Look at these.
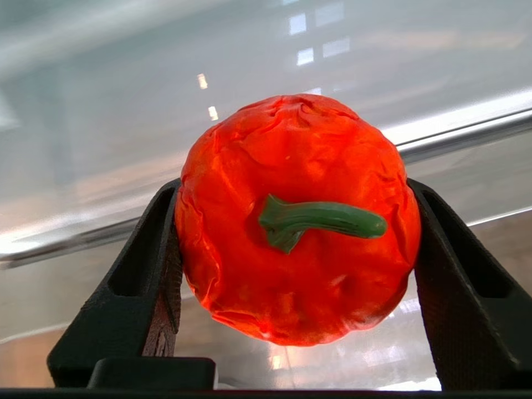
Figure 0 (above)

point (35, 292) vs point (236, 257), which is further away Point (35, 292).
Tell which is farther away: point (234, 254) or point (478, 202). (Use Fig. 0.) Point (478, 202).
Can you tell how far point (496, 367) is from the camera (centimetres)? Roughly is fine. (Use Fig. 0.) 6cm.
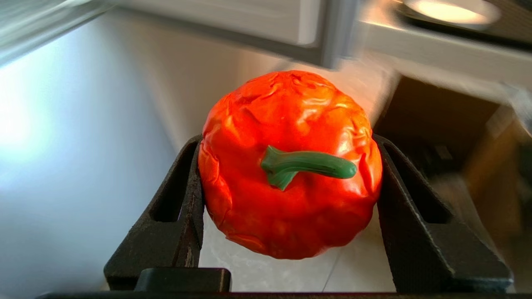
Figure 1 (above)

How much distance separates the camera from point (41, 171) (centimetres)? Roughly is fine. 60cm.
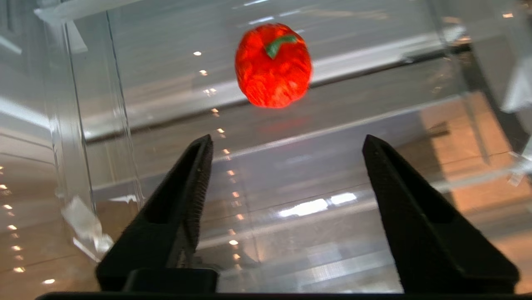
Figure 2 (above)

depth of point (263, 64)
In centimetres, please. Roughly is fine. 23cm.
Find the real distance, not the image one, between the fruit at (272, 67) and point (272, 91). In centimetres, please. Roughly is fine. 2cm.
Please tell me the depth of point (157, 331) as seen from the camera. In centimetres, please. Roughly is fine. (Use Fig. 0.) 7cm.
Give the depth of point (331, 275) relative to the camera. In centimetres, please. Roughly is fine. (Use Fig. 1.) 91cm.
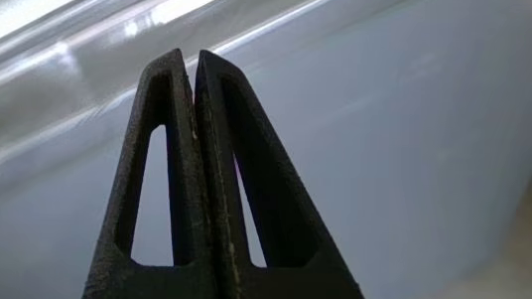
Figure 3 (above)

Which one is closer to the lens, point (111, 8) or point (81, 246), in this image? Point (111, 8).
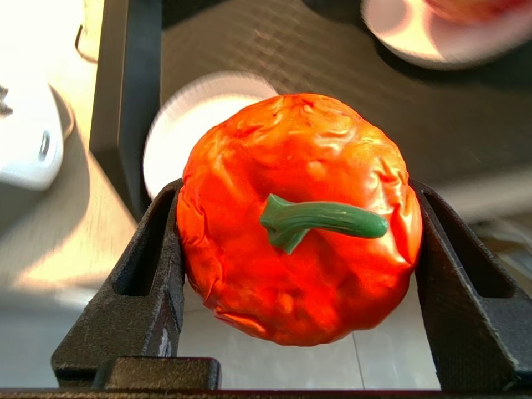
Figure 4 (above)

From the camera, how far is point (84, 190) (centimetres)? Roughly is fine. 29cm.
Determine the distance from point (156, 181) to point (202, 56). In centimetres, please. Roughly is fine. 12cm.
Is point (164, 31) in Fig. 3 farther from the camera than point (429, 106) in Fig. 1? Nope.
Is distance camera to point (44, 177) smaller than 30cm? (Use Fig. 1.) Nope.
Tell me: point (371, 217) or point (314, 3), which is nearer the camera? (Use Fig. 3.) Point (314, 3).
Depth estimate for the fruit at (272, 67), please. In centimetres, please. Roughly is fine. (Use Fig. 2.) 23cm.
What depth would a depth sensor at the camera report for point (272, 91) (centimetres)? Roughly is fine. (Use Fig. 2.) 23cm.
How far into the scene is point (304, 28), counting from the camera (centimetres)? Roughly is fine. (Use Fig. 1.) 34cm.
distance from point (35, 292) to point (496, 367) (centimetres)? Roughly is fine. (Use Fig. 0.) 29cm.
